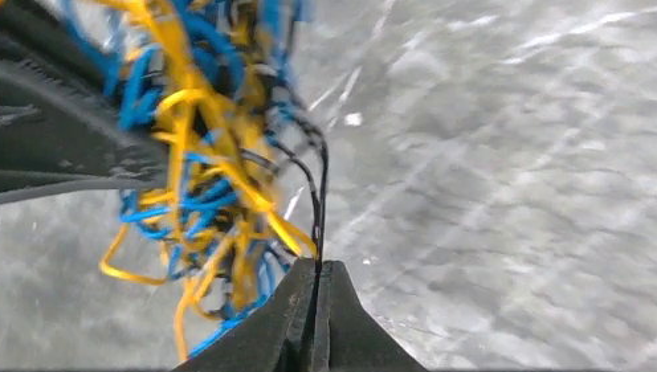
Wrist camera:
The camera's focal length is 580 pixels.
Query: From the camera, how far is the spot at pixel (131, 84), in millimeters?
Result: 143 mm
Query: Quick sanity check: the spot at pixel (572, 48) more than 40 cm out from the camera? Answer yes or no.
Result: no
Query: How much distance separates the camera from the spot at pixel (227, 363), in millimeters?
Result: 80 mm
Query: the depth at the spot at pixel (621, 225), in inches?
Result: 7.8 in
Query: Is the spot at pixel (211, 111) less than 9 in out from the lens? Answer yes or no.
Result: yes
